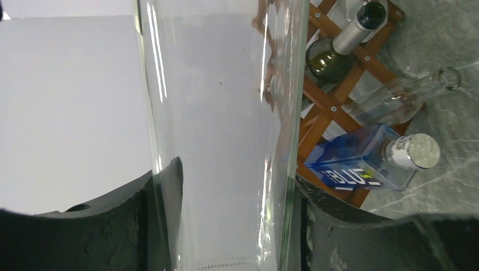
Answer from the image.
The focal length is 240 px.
With a left-right mirroring error, which side of the gripper would the black cap located at x=371, y=13 show up on in the camera image, right or left?
left
If the picture loses rows of pixels from its top, does the wine bottle located at x=391, y=105 outlast the blue-labelled bottle located at x=370, y=159?
no
Suppose a hand presses on the camera-view left side of the wine bottle located at x=391, y=105 and shoves it sideways; will the wine bottle located at x=391, y=105 go toward the gripper or away from the gripper?
away from the gripper
Which half, bottom or top, does the black cap located at x=371, y=13 occupy after the frame is given a three-quarter turn anticlockwise?
bottom
